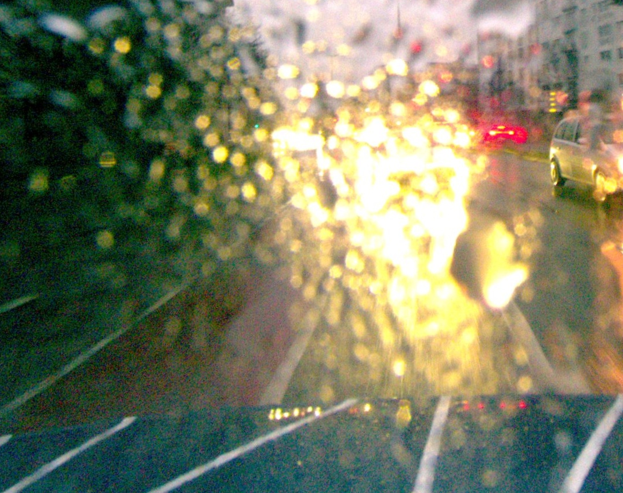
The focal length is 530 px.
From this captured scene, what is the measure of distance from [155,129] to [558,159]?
32660 mm

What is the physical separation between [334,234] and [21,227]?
6153mm

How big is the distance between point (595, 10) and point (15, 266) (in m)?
59.6

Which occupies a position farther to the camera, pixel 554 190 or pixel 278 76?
pixel 278 76

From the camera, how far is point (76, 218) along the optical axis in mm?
12216

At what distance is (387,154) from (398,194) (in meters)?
1.11

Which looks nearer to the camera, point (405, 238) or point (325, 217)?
point (325, 217)

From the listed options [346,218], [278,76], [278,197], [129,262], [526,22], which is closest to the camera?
[129,262]

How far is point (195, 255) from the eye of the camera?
809cm

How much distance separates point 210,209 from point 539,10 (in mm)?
64150

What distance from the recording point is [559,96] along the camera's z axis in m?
48.0

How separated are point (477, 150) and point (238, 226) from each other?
1990 centimetres

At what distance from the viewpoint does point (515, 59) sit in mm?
67789

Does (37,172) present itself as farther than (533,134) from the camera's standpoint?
No

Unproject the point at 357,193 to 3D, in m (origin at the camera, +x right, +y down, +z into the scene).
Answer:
(1.16, -1.26, 13.11)

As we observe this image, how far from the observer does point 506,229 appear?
7832 millimetres

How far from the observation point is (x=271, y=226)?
9863 millimetres

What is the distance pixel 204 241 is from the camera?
9100mm

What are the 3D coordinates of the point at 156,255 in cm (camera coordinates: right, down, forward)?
(-199, 6, 820)

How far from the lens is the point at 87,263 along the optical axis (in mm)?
8174

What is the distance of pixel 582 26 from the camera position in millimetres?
52437

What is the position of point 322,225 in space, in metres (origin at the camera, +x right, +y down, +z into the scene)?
(0.25, -0.36, 9.38)

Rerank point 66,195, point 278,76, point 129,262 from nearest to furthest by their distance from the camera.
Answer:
point 129,262
point 66,195
point 278,76
